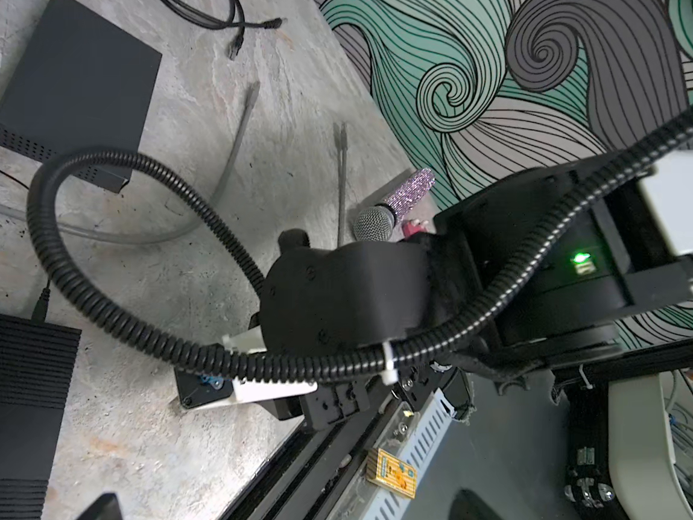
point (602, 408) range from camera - 748 mm.
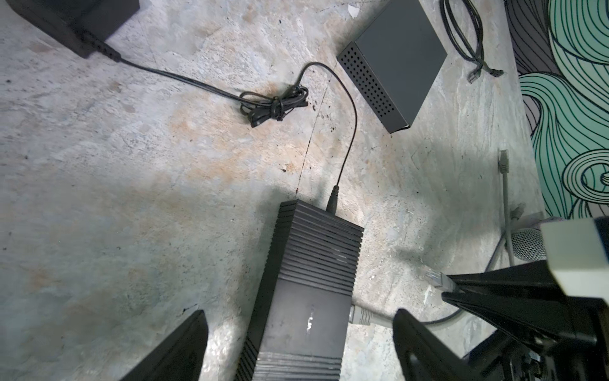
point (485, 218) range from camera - 341 mm.
